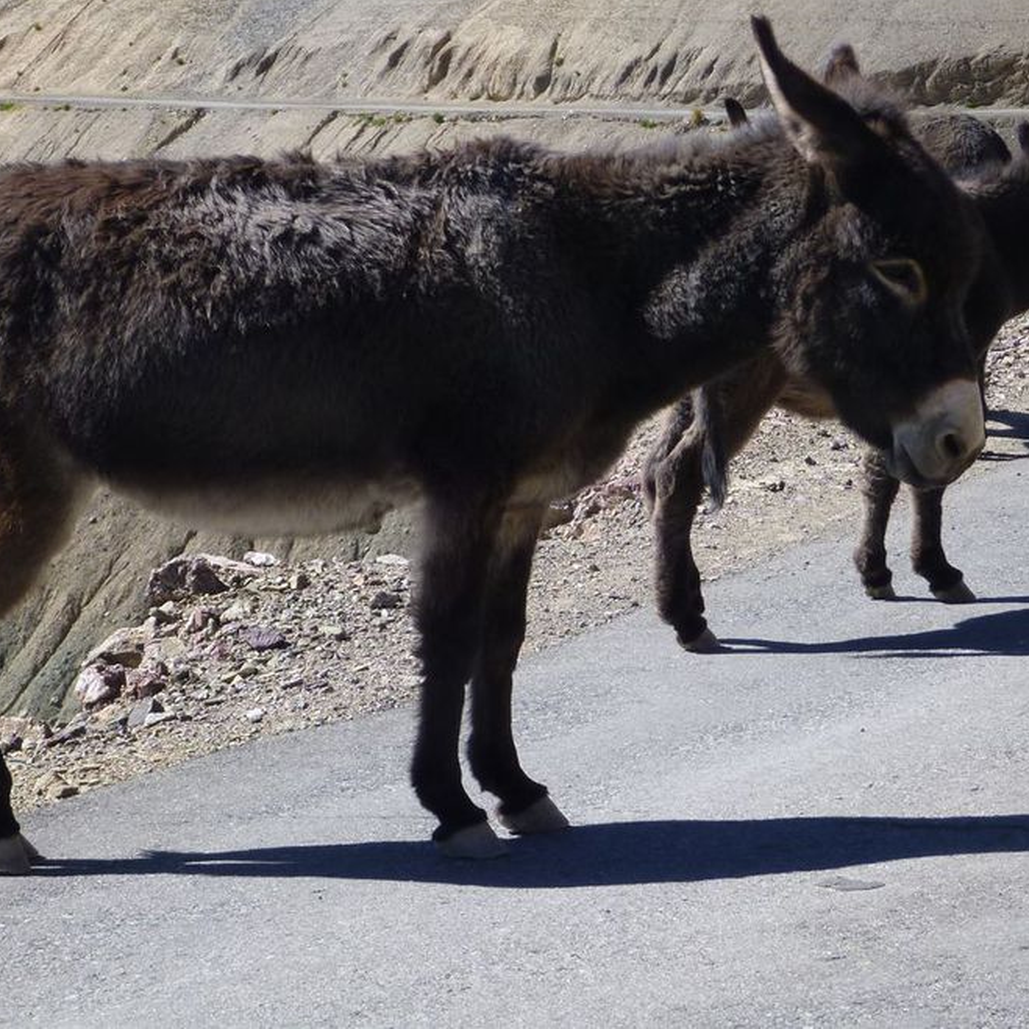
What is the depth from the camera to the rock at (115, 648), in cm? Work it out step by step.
Edges: (89, 653), (144, 653)
Physical size across the view ≈ 30.1 cm
Size in pixels = 144 − 89 = 55 px
Focal length ≈ 1950 px
Distance from the camera = focal length × physical size ÷ size in pixels = 1950 × 30.1 ÷ 55 = 1067.2 cm
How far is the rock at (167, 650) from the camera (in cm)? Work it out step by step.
Edges: (144, 654), (190, 650)
Physical size across the view ≈ 24.7 cm
Size in pixels = √((190 − 144)² + (654 − 650)²) = 46 px
Distance from the camera = focal length × physical size ÷ size in pixels = 1950 × 24.7 ÷ 46 = 1047.1 cm
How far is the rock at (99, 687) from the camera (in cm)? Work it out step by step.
Edges: (74, 681), (126, 681)
Physical size across the view ≈ 26.4 cm
Size in pixels = 126 − 74 = 52 px
Distance from the camera = focal length × physical size ÷ size in pixels = 1950 × 26.4 ÷ 52 = 990.0 cm
